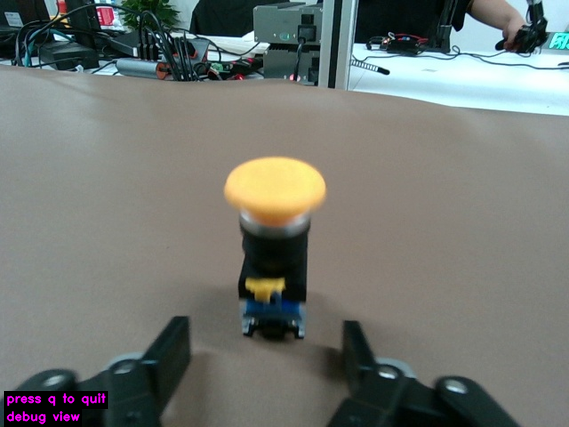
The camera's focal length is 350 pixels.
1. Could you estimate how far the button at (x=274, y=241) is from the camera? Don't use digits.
Twelve centimetres
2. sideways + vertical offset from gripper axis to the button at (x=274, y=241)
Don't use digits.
Right by one centimetre, up by six centimetres
